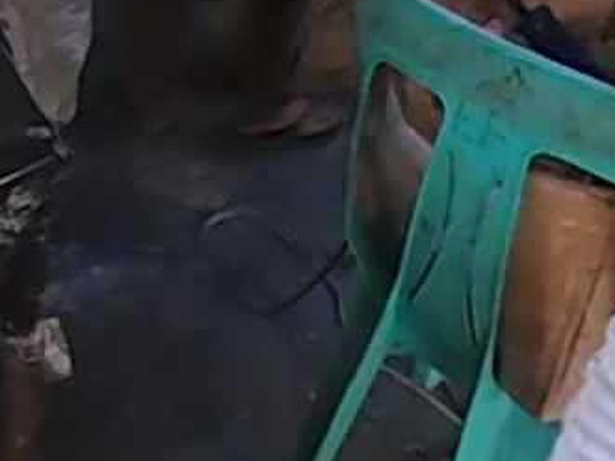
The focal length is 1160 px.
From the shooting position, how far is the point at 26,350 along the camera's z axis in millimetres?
752

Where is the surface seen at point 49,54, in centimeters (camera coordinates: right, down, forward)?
(-43.4, -29.7, 192.7)

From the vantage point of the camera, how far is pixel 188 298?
1.695 metres

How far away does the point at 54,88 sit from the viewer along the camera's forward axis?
1.951 metres

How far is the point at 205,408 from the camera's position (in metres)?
1.519

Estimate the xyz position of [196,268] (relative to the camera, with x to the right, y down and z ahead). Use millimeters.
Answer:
(-167, 57, 1728)

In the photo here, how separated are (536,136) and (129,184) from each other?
102.8 centimetres

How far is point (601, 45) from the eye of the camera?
4.556 feet

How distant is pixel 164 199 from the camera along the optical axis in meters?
1.846

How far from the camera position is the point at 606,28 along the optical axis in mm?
1384

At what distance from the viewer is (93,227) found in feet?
5.689

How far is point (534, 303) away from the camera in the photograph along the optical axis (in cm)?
102.6

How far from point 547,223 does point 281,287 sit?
0.685 m

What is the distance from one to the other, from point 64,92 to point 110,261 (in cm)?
40.9

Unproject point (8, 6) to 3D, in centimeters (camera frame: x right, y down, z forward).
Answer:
(-48.4, -36.4, 184.9)
